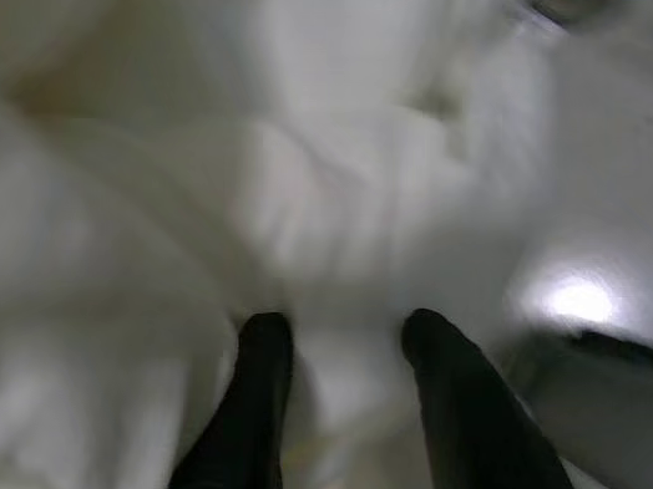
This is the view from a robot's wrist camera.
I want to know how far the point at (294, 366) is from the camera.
10.4 centimeters
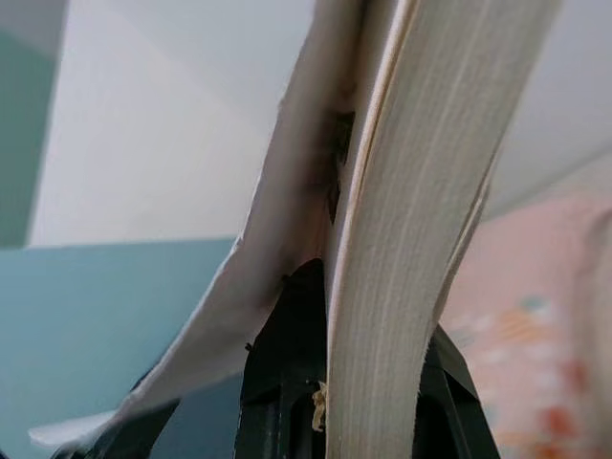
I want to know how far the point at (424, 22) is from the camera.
4.8 centimeters
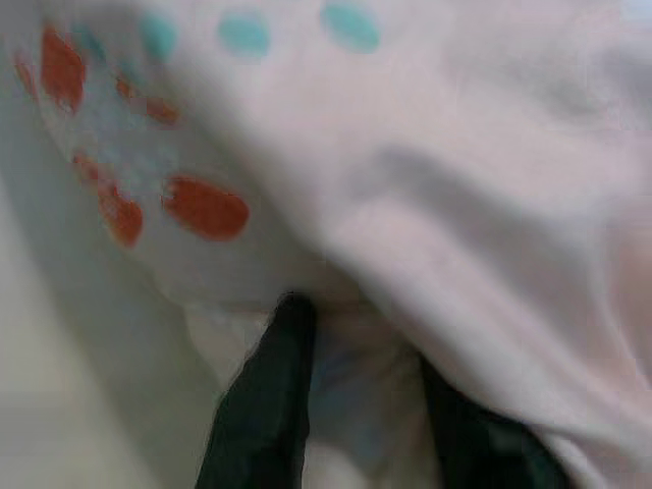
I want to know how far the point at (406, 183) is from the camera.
6.5 centimeters
